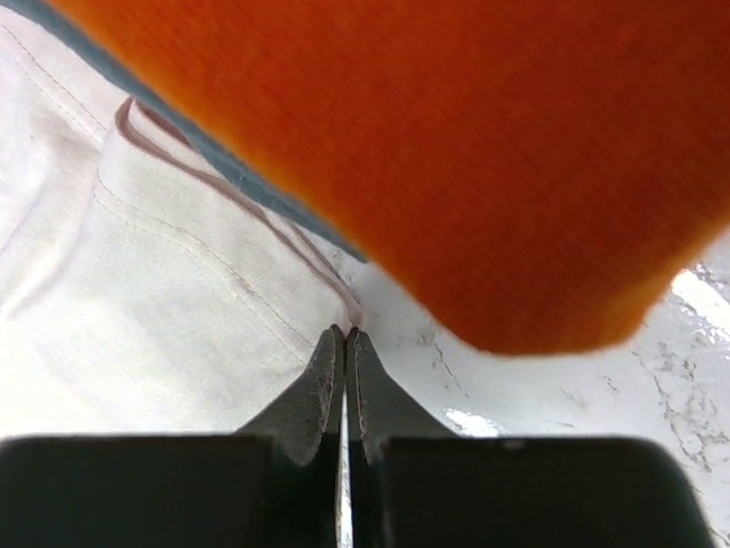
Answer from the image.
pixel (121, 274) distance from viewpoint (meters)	0.18
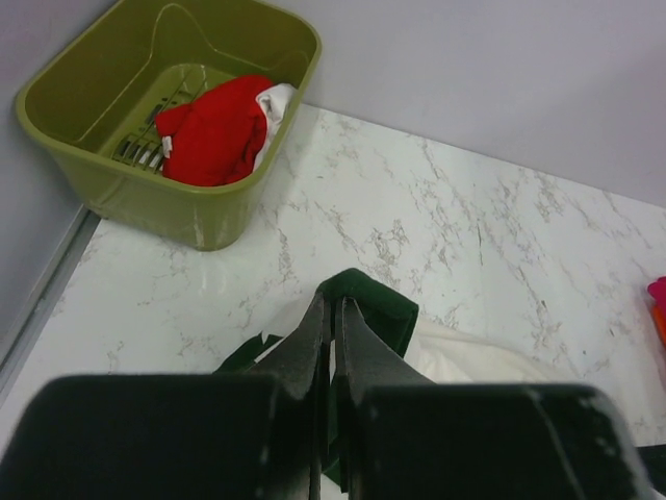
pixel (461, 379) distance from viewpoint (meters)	0.57
